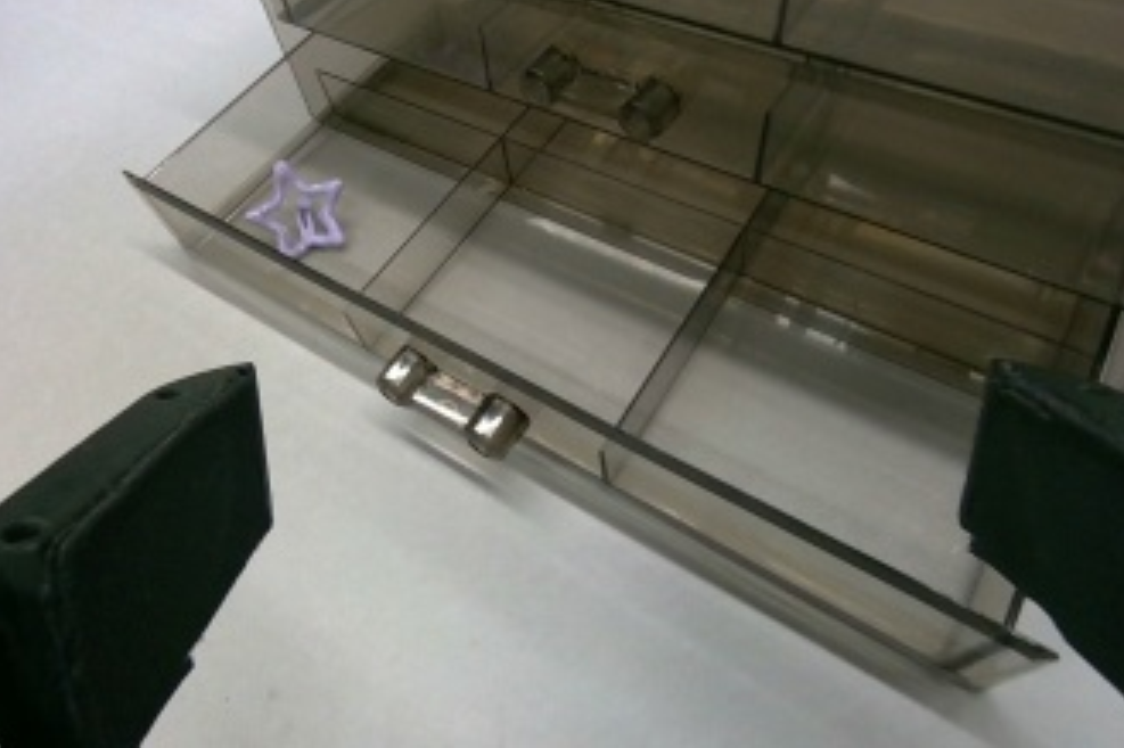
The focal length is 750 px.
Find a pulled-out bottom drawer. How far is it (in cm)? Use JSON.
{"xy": [483, 233], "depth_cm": 21.1}
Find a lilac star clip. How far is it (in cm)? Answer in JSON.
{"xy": [326, 223], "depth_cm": 21.8}
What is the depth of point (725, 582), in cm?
14.8
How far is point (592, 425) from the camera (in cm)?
14.1
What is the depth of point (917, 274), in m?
0.15
